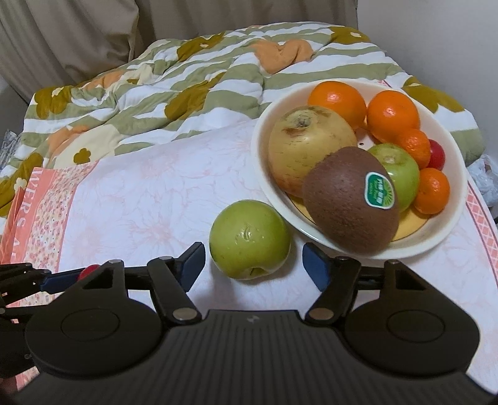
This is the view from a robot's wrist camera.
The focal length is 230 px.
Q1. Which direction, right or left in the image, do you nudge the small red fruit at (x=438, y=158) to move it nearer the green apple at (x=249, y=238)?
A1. Left.

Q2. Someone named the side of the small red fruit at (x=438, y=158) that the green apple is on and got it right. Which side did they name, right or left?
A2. Left.

